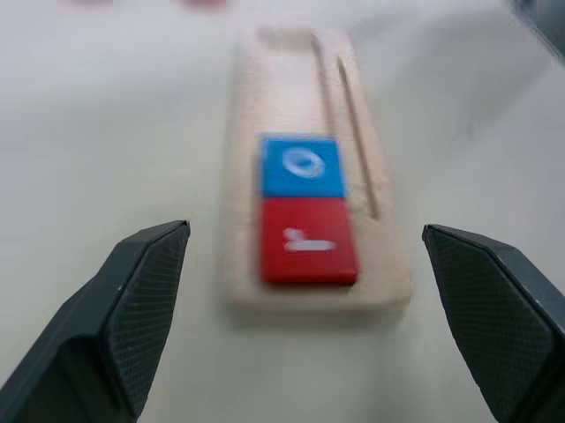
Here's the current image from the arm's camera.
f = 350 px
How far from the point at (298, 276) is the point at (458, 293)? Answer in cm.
4.1
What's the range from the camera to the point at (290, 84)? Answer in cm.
17.9
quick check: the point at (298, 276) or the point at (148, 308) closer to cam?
point at (148, 308)
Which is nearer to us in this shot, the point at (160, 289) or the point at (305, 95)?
point at (160, 289)
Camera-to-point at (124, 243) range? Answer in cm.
7.4
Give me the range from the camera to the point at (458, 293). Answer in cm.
8.3
